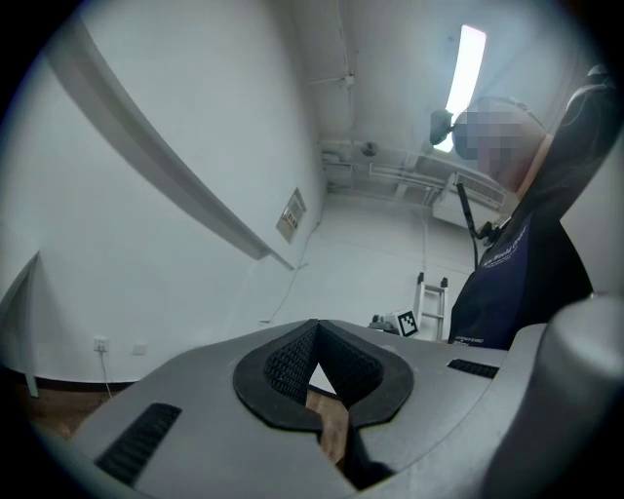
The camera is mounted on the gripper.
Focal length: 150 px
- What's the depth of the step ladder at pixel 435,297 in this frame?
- 1.75m, roughly.
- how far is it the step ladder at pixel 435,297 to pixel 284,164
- Around 2.61m, point to point.
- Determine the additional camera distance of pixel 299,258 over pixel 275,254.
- Depth difference is 0.61m.
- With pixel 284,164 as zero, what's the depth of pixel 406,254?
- 0.76m more distance.
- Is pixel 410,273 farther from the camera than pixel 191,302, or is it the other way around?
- Pixel 410,273 is the more distant one.
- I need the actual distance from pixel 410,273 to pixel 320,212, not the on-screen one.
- Somewhere around 1.82m.
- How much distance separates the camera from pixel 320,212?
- Estimated at 2.65m.
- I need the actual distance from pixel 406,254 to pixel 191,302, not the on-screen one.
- It comes to 2.65m.
